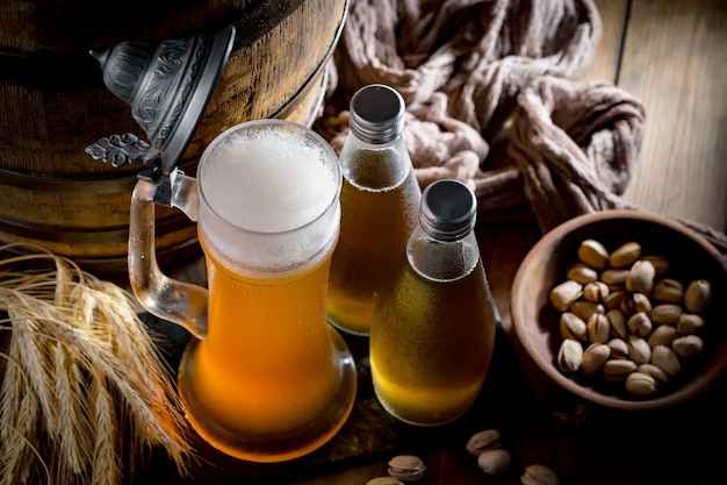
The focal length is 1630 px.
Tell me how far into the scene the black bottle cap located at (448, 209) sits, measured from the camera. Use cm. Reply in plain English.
From the viewpoint of this photo, the black bottle cap located at (448, 209) is 97.0 centimeters away.

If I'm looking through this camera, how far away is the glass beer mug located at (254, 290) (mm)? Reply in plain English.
The glass beer mug located at (254, 290) has a depth from the camera of 987 millimeters.

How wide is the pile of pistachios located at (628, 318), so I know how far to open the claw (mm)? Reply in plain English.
The estimated width of the pile of pistachios located at (628, 318) is 97 millimeters.

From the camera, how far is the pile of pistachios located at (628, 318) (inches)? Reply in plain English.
From the lens, the pile of pistachios located at (628, 318) is about 46.3 inches away.

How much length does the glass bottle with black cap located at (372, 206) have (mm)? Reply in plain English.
The object referred to as the glass bottle with black cap located at (372, 206) is roughly 164 millimeters long.

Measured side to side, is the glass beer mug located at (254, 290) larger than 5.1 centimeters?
yep

